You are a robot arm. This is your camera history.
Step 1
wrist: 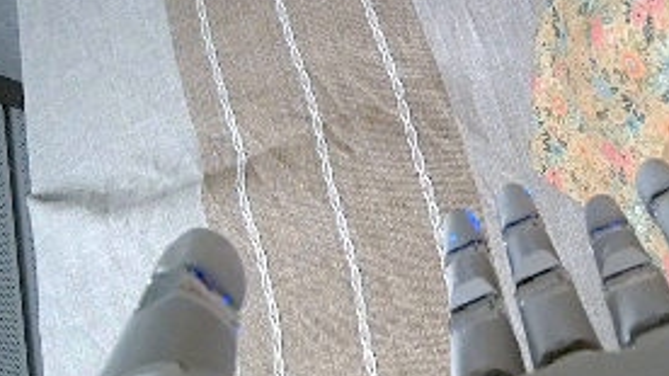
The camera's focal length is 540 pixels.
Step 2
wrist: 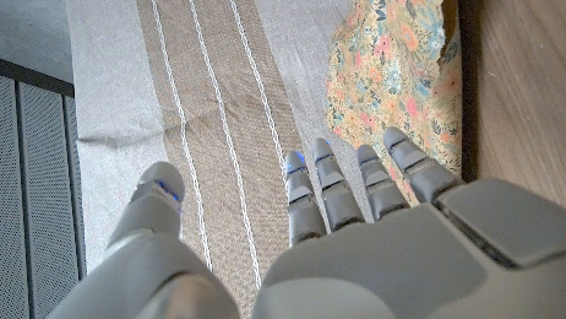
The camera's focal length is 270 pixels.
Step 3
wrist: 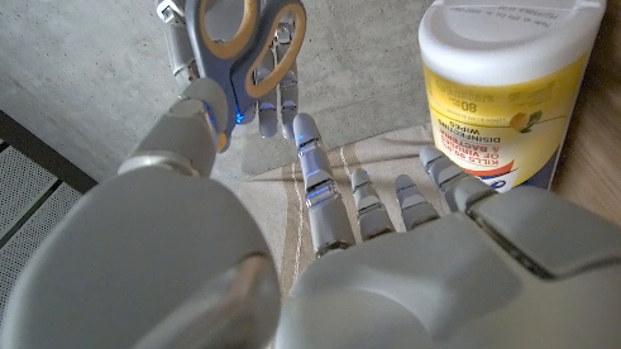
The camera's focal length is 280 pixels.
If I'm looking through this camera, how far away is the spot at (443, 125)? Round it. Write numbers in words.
Twenty-two centimetres

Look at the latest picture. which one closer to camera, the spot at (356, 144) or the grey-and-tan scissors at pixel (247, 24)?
The grey-and-tan scissors at pixel (247, 24)

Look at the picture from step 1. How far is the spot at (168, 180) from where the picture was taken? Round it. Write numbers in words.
Seventy-eight centimetres

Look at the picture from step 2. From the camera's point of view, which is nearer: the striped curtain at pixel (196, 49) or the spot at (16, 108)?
The striped curtain at pixel (196, 49)

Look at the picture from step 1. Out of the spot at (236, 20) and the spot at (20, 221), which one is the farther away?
The spot at (20, 221)

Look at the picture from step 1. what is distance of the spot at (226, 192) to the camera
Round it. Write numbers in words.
Seventy-three centimetres

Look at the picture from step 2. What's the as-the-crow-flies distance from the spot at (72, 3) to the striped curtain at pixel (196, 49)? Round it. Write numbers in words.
Forty-eight centimetres

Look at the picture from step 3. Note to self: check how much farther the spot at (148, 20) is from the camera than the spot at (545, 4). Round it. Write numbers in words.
Seventy-two centimetres

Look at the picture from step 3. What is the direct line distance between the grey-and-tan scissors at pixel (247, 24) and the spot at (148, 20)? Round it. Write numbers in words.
Eighty-eight centimetres

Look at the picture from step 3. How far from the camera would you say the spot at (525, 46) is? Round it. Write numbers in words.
Fourteen centimetres

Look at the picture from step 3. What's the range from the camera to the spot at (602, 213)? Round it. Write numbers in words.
Twenty centimetres

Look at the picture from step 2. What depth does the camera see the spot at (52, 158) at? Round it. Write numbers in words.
One hundred forty-seven centimetres

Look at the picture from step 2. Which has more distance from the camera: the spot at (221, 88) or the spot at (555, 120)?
The spot at (221, 88)

